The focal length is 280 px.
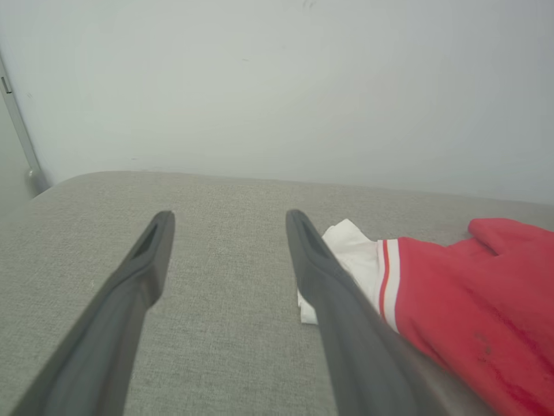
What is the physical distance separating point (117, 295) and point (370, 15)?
2.000 feet

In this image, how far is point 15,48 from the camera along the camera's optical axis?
530 millimetres

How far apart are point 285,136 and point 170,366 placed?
521mm

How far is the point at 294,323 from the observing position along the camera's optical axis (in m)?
0.233

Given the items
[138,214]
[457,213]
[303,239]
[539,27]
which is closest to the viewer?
[303,239]

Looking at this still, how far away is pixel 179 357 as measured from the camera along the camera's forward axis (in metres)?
0.200

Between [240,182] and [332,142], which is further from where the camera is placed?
[332,142]

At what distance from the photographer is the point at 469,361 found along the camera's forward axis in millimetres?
188

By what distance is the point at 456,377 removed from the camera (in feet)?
0.691

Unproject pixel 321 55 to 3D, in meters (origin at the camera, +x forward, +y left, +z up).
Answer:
(0.544, -0.085, 0.292)

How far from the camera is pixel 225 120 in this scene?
613 mm

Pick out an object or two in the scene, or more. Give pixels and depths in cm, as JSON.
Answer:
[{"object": "garment", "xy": [507, 301], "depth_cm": 21.4}]

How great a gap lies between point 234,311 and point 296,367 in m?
0.064

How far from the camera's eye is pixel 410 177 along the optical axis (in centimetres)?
67.2

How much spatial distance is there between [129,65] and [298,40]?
0.352 meters

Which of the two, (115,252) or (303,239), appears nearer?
(303,239)

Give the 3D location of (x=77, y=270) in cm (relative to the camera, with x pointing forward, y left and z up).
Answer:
(25.6, 19.5, -6.2)

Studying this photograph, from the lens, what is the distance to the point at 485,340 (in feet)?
0.654
